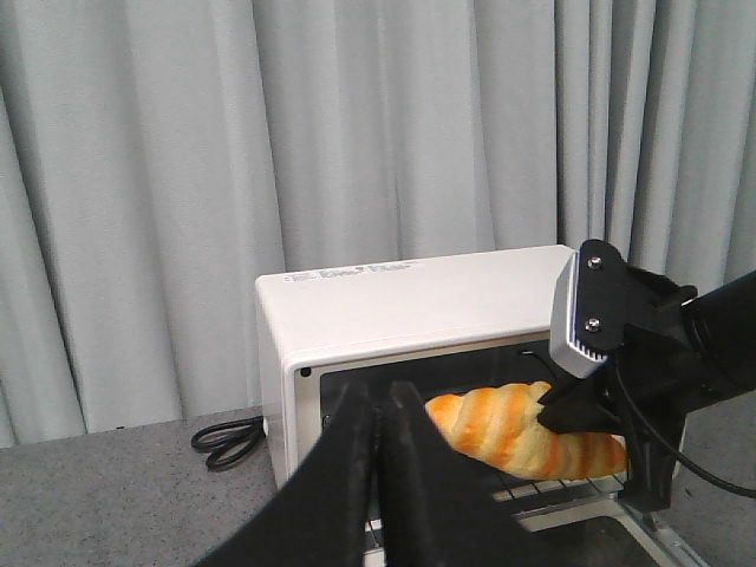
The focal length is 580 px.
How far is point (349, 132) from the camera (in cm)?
68.2
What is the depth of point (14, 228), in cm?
59.0
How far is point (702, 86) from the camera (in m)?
0.820
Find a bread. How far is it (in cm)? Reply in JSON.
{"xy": [489, 424], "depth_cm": 41.5}
